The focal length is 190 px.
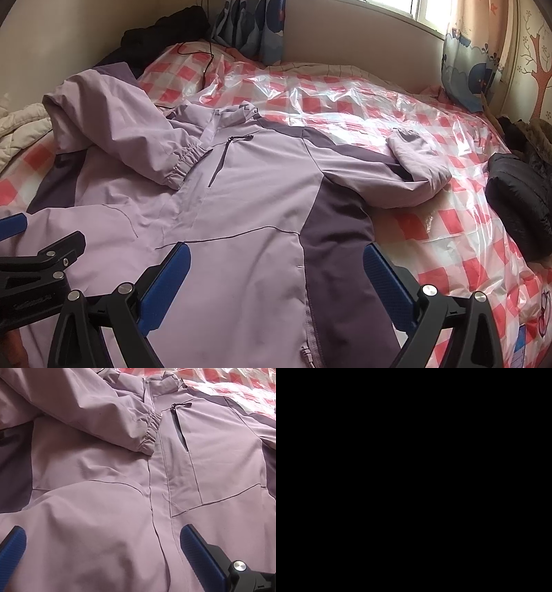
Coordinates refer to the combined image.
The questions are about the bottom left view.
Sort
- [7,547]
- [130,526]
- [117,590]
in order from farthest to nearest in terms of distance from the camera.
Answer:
[130,526] > [117,590] > [7,547]

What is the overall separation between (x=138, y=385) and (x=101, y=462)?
11.06 inches

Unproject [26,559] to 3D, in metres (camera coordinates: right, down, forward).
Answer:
(-0.082, 0.063, 0.116)

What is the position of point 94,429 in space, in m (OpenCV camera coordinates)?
(-0.069, -0.083, 0.299)

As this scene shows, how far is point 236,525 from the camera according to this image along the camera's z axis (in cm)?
21.6

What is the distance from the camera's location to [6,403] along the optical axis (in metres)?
0.211

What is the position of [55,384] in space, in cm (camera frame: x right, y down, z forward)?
(-12.0, -14.9, 24.5)

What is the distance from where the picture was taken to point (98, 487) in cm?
21.9

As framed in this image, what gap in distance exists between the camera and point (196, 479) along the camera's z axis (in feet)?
0.925

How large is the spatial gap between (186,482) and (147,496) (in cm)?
6.7

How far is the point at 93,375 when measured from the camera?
34.3 centimetres

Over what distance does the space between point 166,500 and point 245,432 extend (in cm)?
25.3

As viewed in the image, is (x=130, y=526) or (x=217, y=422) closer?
(x=130, y=526)

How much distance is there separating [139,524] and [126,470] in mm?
137

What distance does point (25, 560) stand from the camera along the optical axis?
11.6 cm

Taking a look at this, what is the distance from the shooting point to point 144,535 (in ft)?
0.587

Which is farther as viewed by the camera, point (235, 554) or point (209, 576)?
point (235, 554)

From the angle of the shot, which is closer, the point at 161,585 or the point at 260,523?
the point at 161,585

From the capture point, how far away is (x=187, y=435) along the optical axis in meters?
0.365

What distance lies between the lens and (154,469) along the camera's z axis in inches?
12.56

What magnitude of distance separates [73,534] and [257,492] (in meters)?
0.257

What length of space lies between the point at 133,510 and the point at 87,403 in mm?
188

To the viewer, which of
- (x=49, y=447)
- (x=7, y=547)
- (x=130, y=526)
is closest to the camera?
(x=7, y=547)
